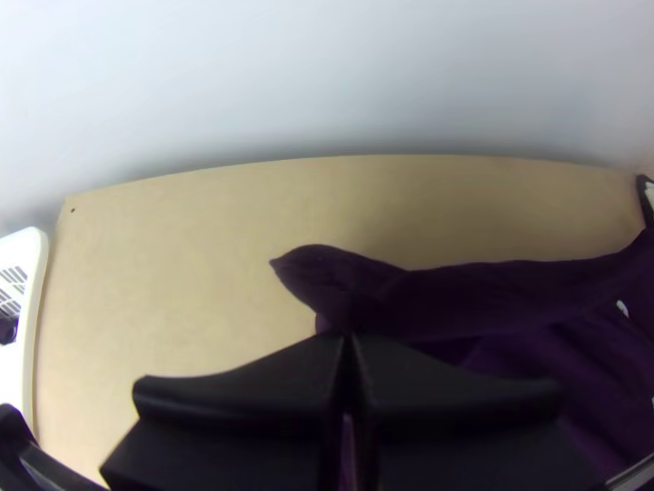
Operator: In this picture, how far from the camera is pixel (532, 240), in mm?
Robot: ~310 millimeters
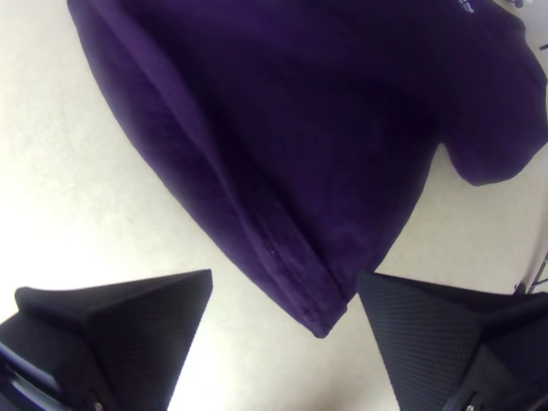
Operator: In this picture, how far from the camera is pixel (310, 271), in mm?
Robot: ~143 millimeters
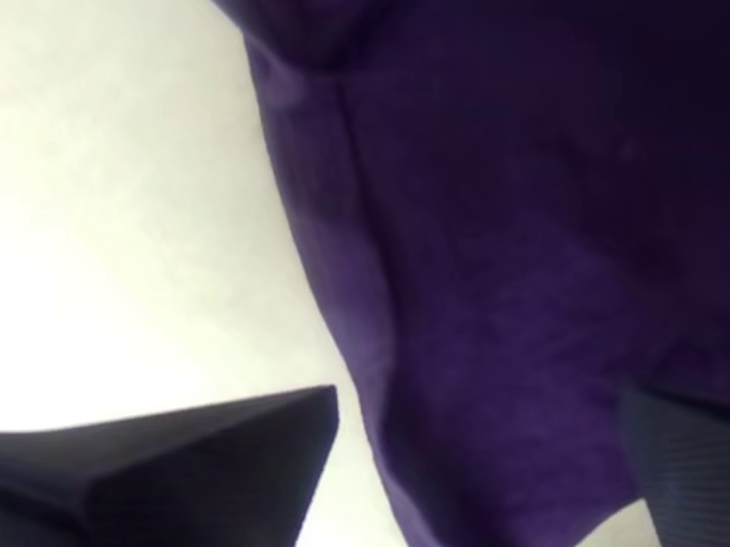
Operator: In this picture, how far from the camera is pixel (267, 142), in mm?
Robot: ~156 millimeters
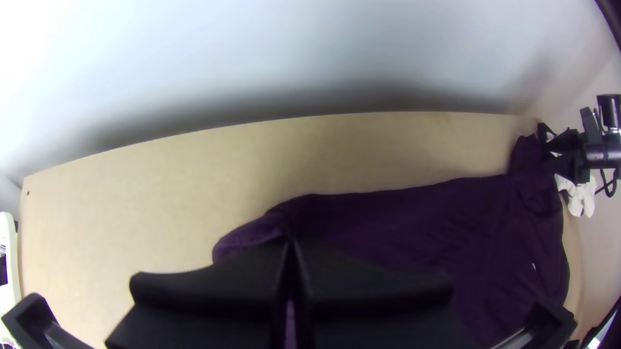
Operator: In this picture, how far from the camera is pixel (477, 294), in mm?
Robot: ~188 millimeters
